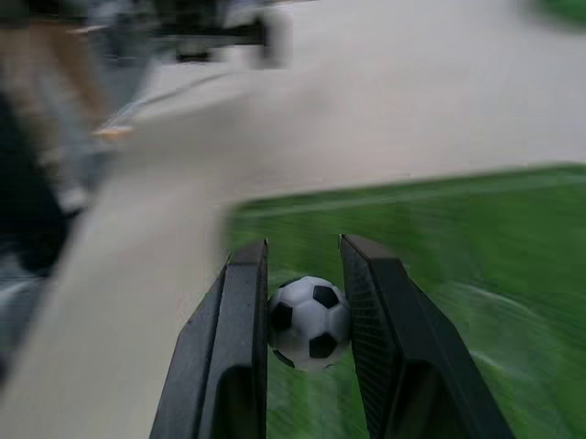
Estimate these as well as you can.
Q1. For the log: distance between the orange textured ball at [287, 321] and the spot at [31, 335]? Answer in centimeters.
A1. I can't tell, because I don't see any orange textured ball.

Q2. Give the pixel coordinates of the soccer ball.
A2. [309, 322]

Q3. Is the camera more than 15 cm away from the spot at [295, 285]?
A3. no

